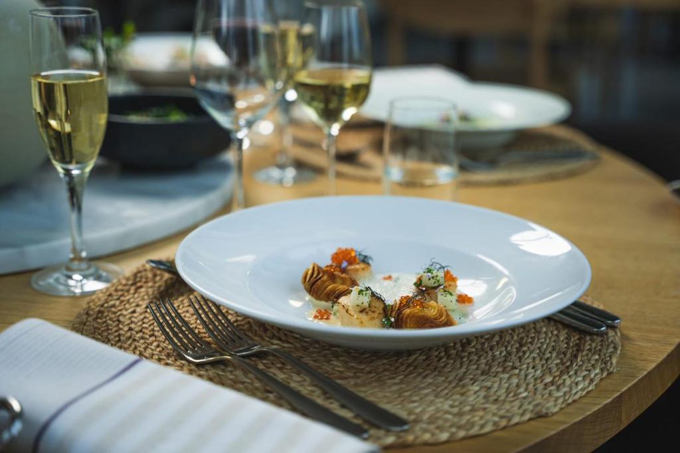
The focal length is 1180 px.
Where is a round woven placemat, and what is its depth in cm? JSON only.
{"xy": [383, 378], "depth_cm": 78.6}
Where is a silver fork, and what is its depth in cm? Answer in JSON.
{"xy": [212, 355], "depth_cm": 79.8}
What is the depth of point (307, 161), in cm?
133.5
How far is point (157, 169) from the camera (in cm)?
121.4
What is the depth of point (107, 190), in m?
1.147
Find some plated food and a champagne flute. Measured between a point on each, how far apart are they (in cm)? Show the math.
Plated food: pixel (396, 241), depth ≈ 95.4 cm
Champagne flute: pixel (71, 127), depth ≈ 89.3 cm
Gap in the image plane ≈ 26.4 cm
Depth gap = 95.4 - 89.3 = 6.1 cm
Straight-line distance = sqrt(gap in the image plane^2 + depth gap^2) = sqrt(26.4^2 + 6.1^2) = 27.1 cm
